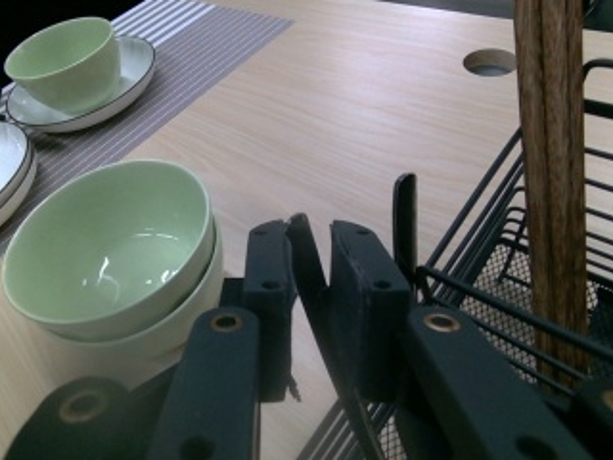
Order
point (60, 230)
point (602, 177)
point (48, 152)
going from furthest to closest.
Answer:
point (48, 152)
point (602, 177)
point (60, 230)

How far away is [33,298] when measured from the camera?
22.3 centimetres

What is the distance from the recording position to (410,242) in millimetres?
112

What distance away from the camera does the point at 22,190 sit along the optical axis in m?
0.36

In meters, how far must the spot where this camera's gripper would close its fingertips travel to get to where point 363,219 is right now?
0.21

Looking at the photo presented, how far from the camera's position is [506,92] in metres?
0.39

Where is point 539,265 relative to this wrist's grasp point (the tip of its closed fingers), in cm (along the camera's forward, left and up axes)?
(6.1, -9.3, -0.6)

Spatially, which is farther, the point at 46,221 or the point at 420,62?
the point at 420,62

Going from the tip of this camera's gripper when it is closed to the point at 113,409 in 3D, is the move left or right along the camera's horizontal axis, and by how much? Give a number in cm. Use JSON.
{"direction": "left", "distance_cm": 2.4}

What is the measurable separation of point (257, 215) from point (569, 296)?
0.725 ft

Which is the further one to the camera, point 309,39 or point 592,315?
point 309,39

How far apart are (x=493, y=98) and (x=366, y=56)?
0.473 ft

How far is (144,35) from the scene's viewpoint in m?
0.58

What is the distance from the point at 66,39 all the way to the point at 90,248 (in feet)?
1.10

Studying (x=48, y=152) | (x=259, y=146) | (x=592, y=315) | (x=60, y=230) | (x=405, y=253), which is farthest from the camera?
(x=48, y=152)

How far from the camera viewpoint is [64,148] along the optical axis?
0.43 metres

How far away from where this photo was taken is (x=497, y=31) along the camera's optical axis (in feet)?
1.50

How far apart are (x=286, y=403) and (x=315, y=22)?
0.46 m

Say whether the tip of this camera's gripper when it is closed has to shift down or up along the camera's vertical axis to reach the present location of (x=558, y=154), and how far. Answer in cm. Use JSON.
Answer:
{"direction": "up", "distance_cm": 3.7}

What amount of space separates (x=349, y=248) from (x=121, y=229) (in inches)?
9.40

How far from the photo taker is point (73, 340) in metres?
0.21

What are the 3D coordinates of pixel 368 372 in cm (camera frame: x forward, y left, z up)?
(7.9, -1.1, -2.7)

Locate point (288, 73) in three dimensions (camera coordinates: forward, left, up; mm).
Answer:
(461, 21, 174)

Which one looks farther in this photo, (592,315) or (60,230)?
(60,230)

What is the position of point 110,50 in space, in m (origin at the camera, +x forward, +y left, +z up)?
(0.423, 0.209, 0.191)

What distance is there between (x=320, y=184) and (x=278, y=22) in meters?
0.31

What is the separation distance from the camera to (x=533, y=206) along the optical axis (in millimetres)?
171
